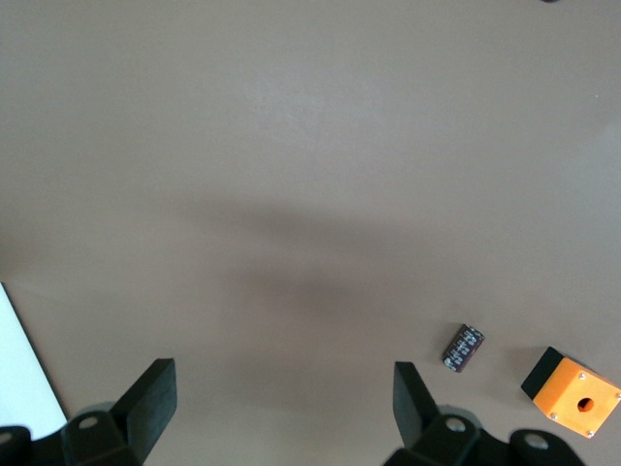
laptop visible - 0
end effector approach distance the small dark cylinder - 327 mm
